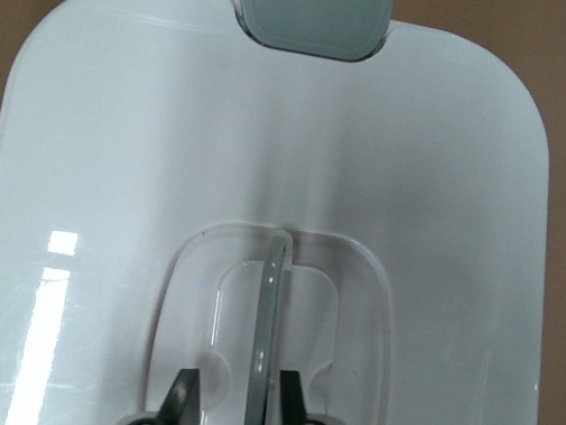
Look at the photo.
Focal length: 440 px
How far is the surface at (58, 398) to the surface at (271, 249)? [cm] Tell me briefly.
That's roughly 10.9 cm.

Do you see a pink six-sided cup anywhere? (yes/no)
No.

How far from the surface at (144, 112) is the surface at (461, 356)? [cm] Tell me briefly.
Around 19.1 cm, point to point.

